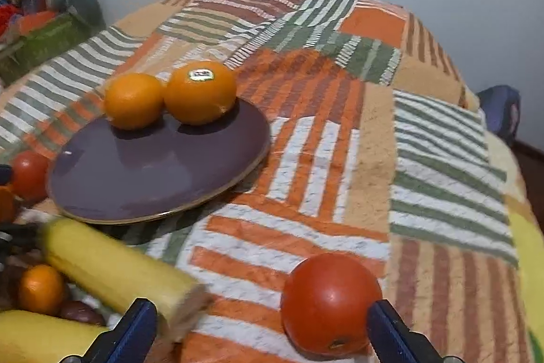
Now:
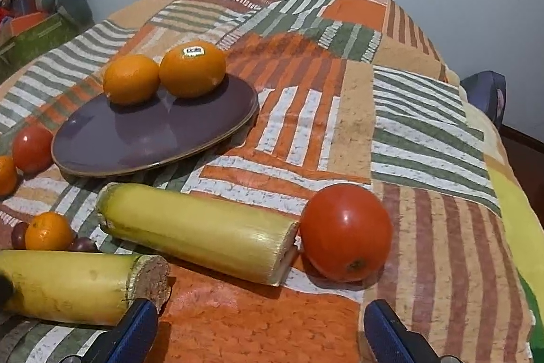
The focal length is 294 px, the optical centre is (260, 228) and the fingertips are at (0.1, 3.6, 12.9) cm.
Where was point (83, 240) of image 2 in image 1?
[75, 305]
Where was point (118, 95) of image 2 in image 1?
[119, 120]
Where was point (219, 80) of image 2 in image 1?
[229, 107]
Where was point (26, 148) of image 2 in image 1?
[23, 174]
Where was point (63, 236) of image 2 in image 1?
[58, 291]
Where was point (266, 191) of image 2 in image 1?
[276, 250]
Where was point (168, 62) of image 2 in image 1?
[174, 84]
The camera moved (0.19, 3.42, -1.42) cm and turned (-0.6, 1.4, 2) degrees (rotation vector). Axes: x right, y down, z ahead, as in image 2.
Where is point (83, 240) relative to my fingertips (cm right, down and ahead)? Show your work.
In image 1: (75, 305)
Lens distortion: too large to triangulate
Depth by eye ≈ 14.9 cm
Right of the camera ≈ -10.3 cm
Down from the camera ≈ 0.7 cm
From the fingertips = (right, down, depth) − fingertips = (-10.3, 0.7, 14.9) − (0.1, 3.6, 12.9) = (-10.4, -2.9, 2.0) cm
Is that point where the fingertips would close? no
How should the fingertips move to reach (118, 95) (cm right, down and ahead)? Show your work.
In image 1: (119, 120)
Lens distortion: too large to triangulate
Depth by eye ≈ 24.5 cm
Right of the camera ≈ -14.1 cm
Down from the camera ≈ -13.2 cm
From the fingertips = (right, down, depth) − fingertips = (-14.1, -13.2, 24.5) − (0.1, 3.6, 12.9) = (-14.2, -16.8, 11.6) cm
Is that point where the fingertips would close? no
